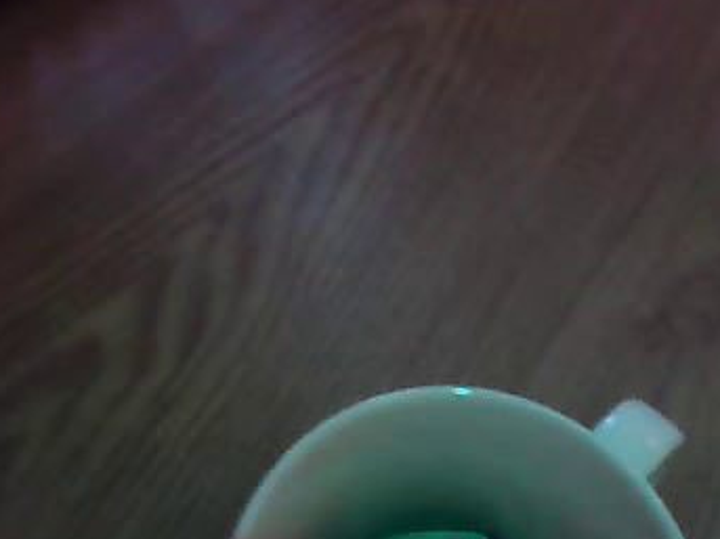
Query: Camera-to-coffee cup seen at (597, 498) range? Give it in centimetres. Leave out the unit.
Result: 17.7
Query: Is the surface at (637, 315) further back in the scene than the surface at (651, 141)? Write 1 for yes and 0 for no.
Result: 0
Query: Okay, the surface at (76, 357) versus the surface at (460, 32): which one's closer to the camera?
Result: surface at (76, 357)
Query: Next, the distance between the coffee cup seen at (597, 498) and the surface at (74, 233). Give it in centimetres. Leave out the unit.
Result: 19.0
